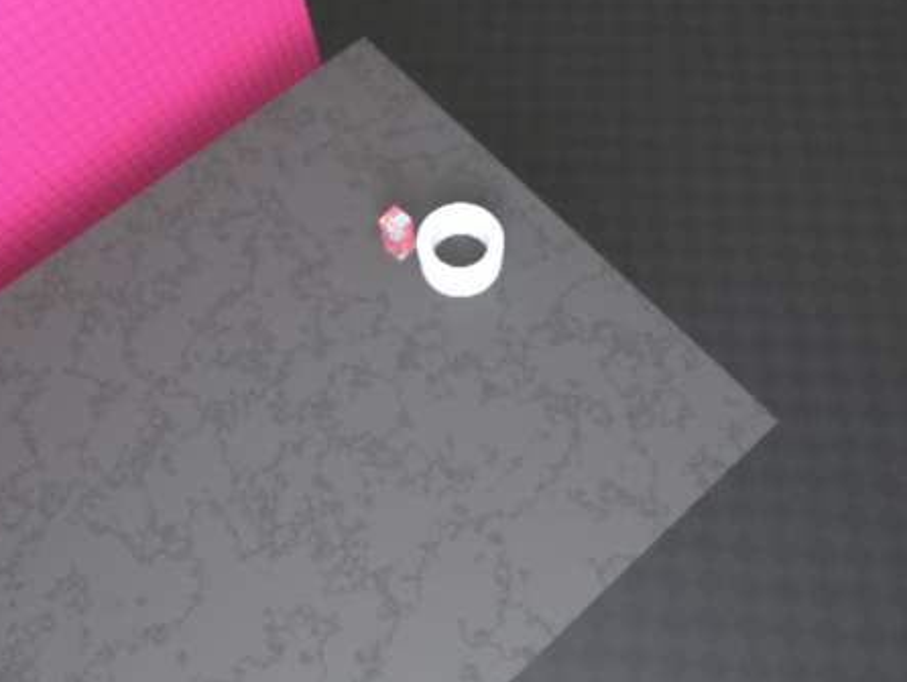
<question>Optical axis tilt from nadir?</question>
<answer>20 deg</answer>
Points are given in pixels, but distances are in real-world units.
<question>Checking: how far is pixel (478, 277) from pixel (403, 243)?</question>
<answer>10.8 cm</answer>
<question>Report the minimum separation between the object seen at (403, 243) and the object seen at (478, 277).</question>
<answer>1.0 cm</answer>
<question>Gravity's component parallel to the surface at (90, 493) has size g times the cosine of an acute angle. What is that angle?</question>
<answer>90 deg</answer>
